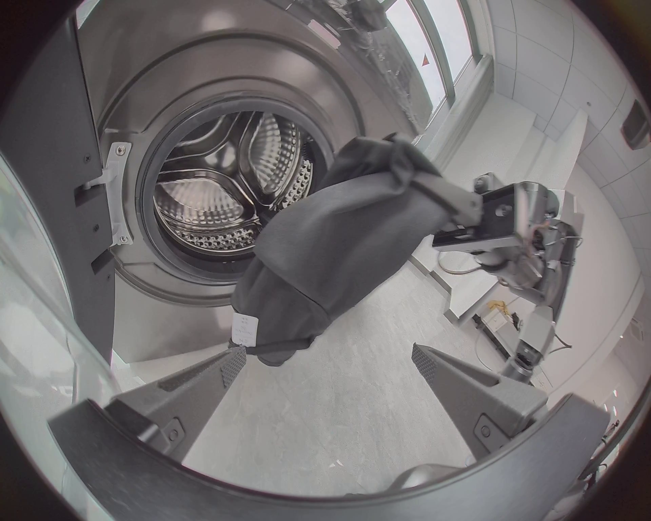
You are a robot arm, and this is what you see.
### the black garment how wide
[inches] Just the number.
3.5

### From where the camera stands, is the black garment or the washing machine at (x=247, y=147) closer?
black garment

